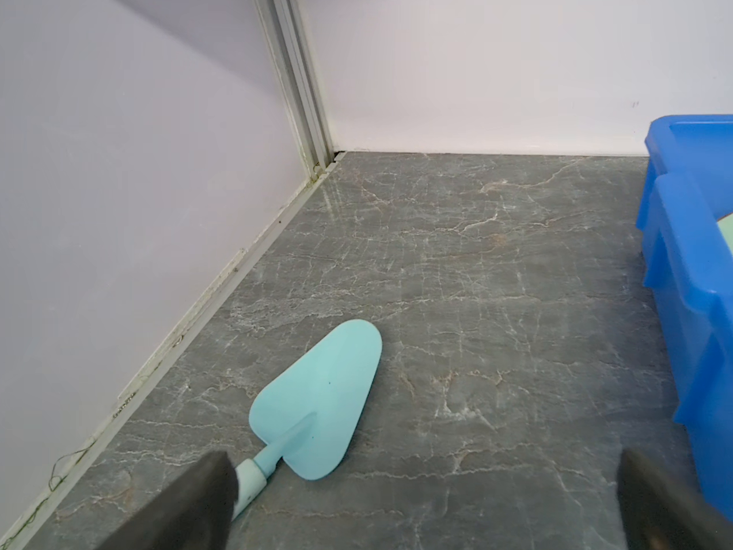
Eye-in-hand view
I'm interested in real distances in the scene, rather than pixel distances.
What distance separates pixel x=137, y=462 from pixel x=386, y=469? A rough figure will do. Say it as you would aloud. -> one hundred fifty-seven millimetres
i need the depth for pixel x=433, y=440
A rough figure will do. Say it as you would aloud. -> two hundred twenty-nine millimetres
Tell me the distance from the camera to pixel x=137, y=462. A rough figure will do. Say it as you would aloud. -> two hundred sixty-seven millimetres
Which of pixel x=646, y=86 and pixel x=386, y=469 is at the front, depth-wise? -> pixel x=386, y=469
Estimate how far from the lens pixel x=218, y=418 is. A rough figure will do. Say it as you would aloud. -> two hundred seventy-five millimetres
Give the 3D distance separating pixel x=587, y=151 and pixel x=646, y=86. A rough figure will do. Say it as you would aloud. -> eighty-six millimetres
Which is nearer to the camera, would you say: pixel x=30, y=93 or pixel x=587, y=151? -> pixel x=30, y=93
